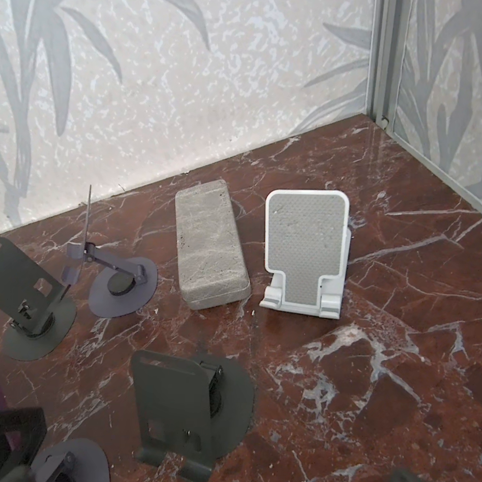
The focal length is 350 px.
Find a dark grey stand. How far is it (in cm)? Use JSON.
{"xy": [3, 274], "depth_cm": 33.2}
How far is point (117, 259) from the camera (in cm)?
37.9
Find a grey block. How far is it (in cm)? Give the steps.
Position in the image: (213, 278)
Edges: (177, 252), (238, 237)
Span in pixels = √((238 - 177)² + (252 - 237)²) = 63 px
Actual span ≈ 6.5 cm
Depth = focal length × actual span / span in pixels = 350 × 6.5 / 63 = 36.1 cm
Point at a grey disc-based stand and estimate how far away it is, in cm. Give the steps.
Position in the image: (193, 394)
Edges: (186, 478), (194, 357)
Span in pixels = √((194 - 186)² + (478 - 357)²) = 121 px
Actual span ≈ 8.5 cm
Depth = focal length × actual span / span in pixels = 350 × 8.5 / 121 = 24.6 cm
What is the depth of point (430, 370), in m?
0.27
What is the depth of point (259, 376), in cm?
29.5
